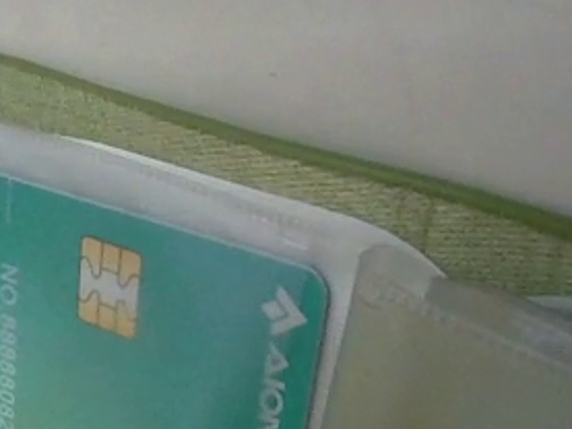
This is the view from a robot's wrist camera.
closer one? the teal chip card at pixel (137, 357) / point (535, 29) Point (535, 29).
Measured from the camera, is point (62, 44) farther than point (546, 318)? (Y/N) Y.
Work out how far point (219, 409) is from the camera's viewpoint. 9.5 centimeters.
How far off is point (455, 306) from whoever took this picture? 8.0 centimeters.
